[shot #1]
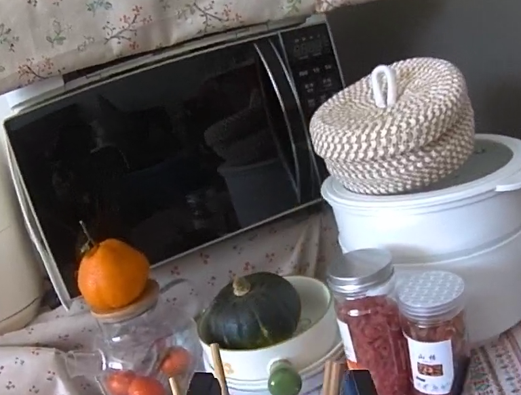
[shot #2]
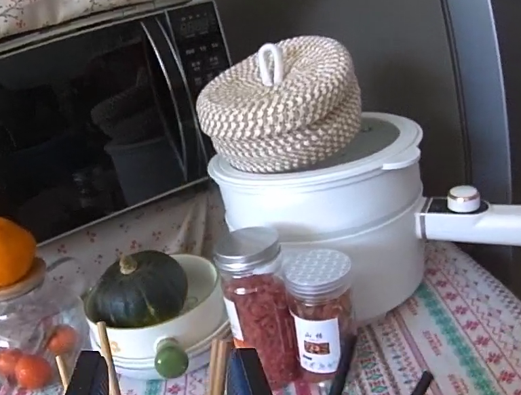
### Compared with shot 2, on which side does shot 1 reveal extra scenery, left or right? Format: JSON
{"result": "left"}

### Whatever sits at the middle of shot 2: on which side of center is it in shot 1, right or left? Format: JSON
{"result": "right"}

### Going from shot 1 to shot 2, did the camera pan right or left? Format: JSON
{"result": "right"}

